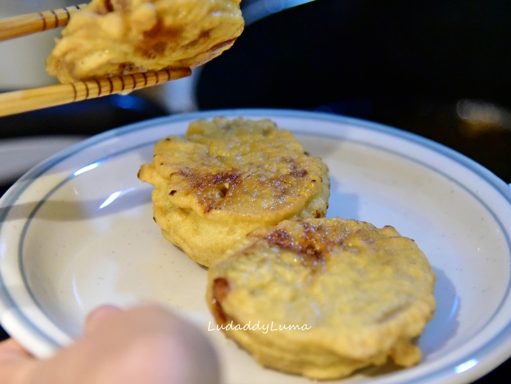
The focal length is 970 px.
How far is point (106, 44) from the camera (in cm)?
31.4
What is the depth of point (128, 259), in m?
0.34
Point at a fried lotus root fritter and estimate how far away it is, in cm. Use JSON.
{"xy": [149, 28], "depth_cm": 31.1}
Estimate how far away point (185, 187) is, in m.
0.33
